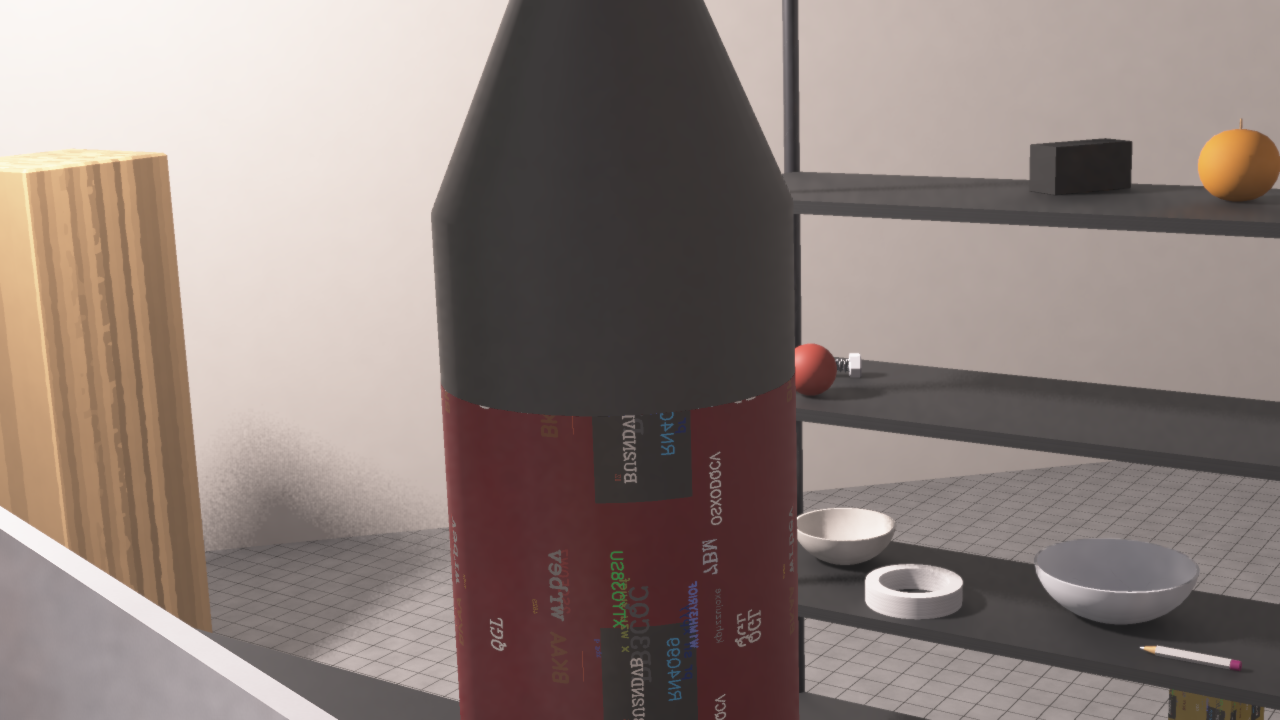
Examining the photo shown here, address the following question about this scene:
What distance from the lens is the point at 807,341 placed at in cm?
362.3

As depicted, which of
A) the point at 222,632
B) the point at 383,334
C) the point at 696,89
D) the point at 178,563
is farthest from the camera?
the point at 383,334

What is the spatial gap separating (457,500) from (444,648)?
102.27 inches

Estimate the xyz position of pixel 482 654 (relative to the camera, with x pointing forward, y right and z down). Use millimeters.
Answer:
(343, -33, 61)

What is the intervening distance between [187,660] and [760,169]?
191 millimetres

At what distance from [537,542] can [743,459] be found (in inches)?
1.74

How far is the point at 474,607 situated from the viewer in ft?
1.123

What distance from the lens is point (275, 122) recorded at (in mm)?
3276

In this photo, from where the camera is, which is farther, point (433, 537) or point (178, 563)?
point (433, 537)

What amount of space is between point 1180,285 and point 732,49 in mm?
1210

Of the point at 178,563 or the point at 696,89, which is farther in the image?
the point at 178,563

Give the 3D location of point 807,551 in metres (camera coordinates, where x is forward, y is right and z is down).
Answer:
(1.959, 0.200, 0.228)

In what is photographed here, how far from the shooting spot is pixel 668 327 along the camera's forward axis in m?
0.314

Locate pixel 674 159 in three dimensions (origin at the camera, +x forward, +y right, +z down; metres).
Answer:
(0.313, 0.007, -0.038)

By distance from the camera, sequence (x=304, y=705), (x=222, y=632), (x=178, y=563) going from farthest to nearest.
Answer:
1. (x=222, y=632)
2. (x=178, y=563)
3. (x=304, y=705)

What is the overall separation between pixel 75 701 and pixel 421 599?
2.675 metres

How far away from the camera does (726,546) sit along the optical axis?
0.329m

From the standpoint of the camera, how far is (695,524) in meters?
0.324

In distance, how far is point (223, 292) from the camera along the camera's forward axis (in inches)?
130.83

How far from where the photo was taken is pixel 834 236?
11.763 ft

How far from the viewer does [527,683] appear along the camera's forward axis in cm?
33.5
